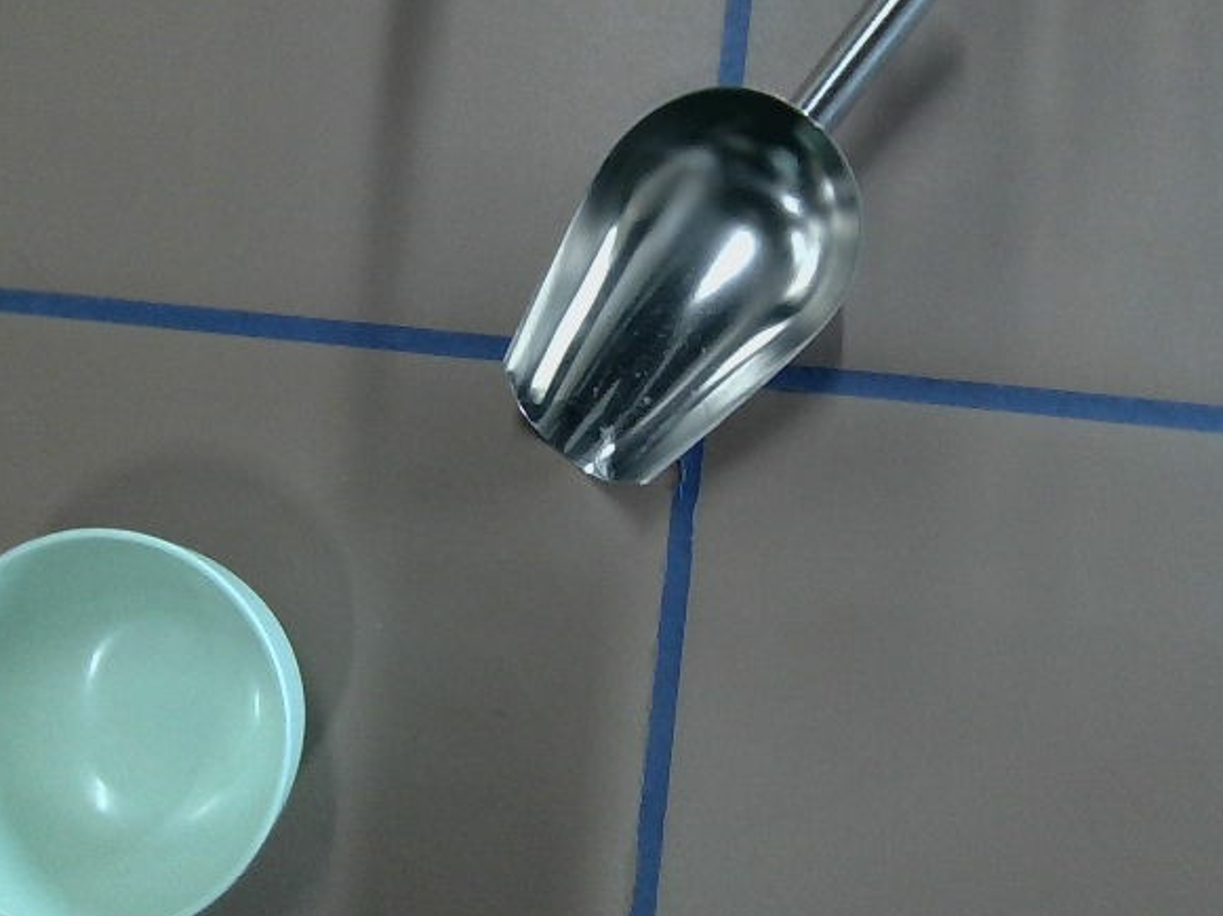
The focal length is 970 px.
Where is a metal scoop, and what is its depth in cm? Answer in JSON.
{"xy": [706, 257], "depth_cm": 35.4}
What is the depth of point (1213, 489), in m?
0.361
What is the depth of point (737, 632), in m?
0.368
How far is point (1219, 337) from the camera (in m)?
0.365
